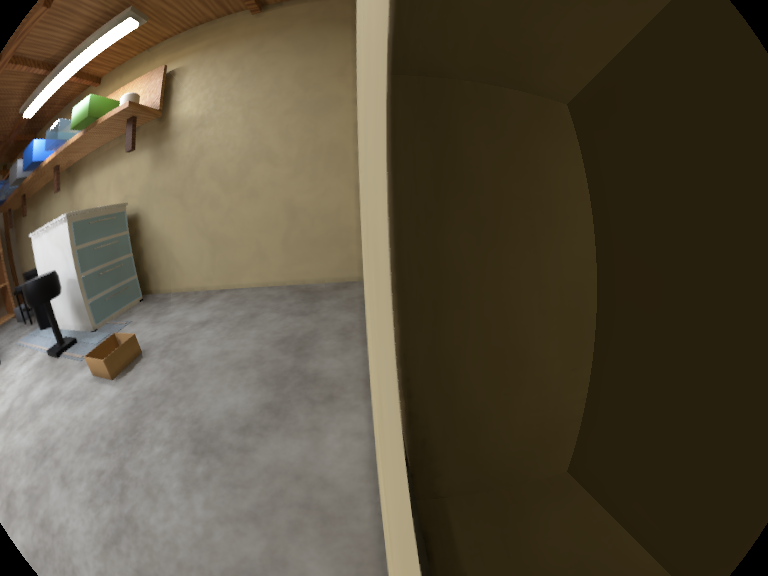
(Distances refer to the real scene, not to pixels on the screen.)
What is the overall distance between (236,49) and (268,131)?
3.510 feet

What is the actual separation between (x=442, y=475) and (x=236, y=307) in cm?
207.5

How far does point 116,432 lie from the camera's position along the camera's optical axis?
0.640 m

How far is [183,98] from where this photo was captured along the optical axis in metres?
1.708

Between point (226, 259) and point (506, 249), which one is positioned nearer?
point (506, 249)

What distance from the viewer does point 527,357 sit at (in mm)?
156

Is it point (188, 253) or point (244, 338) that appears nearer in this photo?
point (244, 338)

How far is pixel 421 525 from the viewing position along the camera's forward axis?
0.515m

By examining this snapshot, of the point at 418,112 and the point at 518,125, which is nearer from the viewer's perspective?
the point at 518,125

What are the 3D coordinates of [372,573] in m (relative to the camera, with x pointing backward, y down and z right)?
(-0.390, 0.685, -0.028)

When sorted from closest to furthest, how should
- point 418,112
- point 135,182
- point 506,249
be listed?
point 506,249 → point 418,112 → point 135,182

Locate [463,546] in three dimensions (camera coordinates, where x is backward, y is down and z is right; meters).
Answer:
(-0.229, 0.338, 0.104)

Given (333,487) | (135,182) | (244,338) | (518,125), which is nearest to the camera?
(518,125)

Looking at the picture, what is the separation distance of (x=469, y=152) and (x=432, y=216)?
0.505 feet

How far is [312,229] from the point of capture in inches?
91.40

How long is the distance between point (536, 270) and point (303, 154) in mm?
2395

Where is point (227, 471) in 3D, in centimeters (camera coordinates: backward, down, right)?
(-64.8, 60.8, -51.9)

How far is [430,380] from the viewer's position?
0.436 meters

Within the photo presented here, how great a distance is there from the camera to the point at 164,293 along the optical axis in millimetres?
2347

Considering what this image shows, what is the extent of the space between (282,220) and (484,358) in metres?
2.370

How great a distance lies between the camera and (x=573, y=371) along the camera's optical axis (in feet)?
0.362

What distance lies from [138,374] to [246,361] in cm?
72.0

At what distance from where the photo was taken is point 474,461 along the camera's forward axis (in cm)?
23.4
